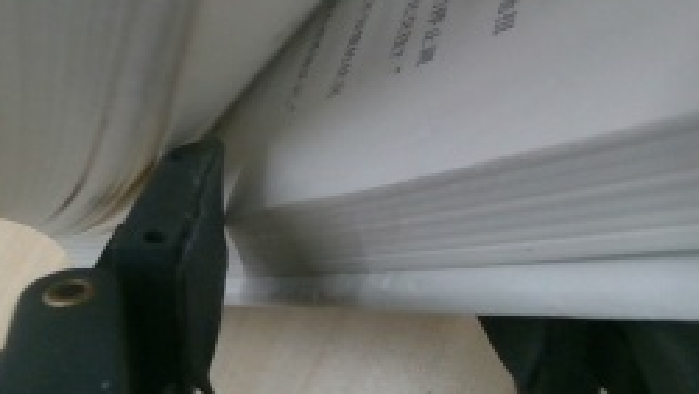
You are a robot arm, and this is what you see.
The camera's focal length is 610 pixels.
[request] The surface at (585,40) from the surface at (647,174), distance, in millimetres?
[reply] about 15 millimetres
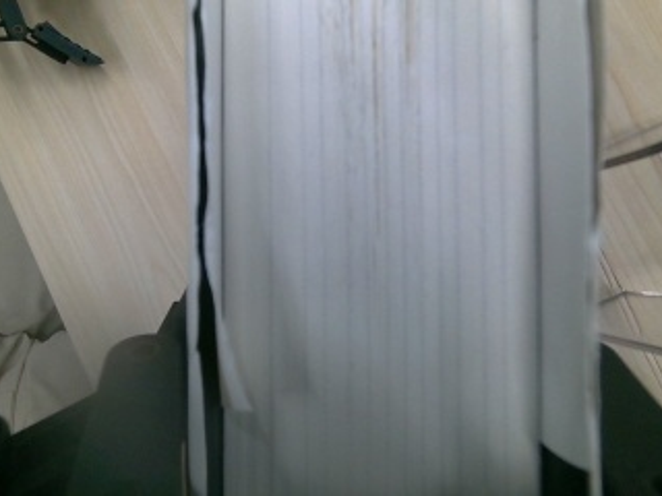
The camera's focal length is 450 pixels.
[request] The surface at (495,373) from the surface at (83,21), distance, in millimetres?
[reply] about 336 millimetres
